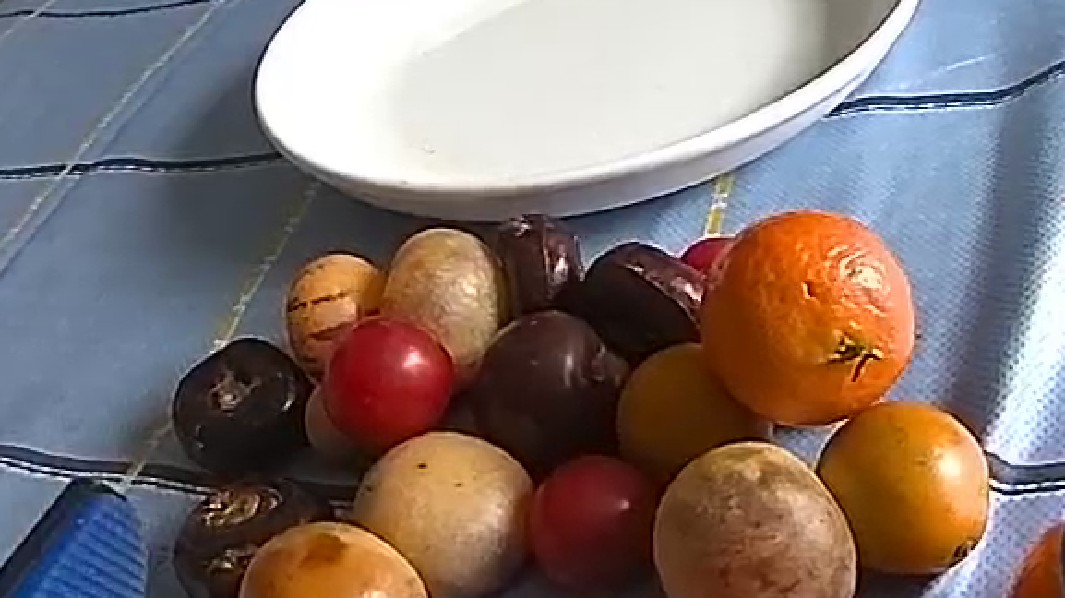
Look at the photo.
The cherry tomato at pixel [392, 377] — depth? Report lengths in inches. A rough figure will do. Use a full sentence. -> From the lens, the cherry tomato at pixel [392, 377] is about 11 in away.
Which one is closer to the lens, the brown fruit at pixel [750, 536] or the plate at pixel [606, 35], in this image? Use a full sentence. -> Of the two, the brown fruit at pixel [750, 536] and the plate at pixel [606, 35], the one nearest the camera is the brown fruit.
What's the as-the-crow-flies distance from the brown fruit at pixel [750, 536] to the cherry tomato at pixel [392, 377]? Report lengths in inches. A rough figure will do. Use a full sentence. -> The estimated distance from the cherry tomato at pixel [392, 377] to the brown fruit at pixel [750, 536] is 4 in.
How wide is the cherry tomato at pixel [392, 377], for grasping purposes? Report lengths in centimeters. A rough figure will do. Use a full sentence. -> The width of the cherry tomato at pixel [392, 377] is 3 cm.
